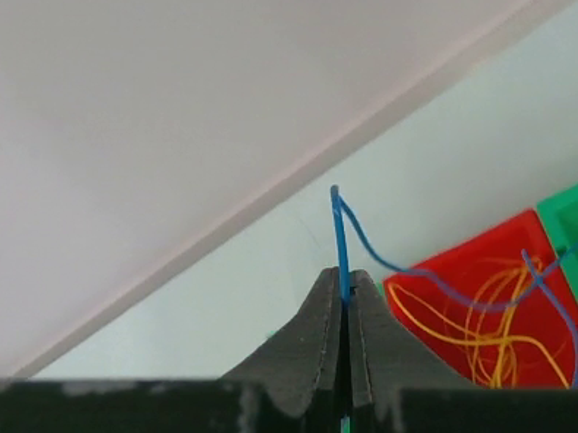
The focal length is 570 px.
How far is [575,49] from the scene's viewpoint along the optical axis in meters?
0.426

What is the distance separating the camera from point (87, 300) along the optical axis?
0.788 metres

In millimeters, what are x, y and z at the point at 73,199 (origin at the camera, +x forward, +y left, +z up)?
(585, 209, 16)

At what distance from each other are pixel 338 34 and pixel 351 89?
0.235ft

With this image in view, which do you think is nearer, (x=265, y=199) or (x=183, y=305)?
(x=265, y=199)

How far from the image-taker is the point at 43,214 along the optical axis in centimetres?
59.7

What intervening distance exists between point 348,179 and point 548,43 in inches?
8.53

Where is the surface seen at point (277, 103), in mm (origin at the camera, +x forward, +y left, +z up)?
(522, 10, 102)

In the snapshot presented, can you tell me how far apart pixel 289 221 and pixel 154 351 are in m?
0.255

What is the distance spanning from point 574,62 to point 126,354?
24.41 inches

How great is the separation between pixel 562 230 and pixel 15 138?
42.7 centimetres

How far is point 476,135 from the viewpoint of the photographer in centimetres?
47.1

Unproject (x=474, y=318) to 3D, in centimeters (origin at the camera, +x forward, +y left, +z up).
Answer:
(41.1, -13.7, -7.5)

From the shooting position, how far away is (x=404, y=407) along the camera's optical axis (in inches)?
1.36

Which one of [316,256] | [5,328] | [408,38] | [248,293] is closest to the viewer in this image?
[408,38]

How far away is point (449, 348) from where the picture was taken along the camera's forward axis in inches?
16.27

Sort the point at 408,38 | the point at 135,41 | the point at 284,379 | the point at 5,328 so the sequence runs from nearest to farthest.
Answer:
1. the point at 284,379
2. the point at 135,41
3. the point at 408,38
4. the point at 5,328

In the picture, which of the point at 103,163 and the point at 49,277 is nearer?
the point at 103,163

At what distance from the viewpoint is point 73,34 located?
0.415 m

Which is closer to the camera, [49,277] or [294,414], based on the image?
[294,414]

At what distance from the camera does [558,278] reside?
0.329m

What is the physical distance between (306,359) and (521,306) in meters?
0.352

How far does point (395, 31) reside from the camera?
0.472 meters
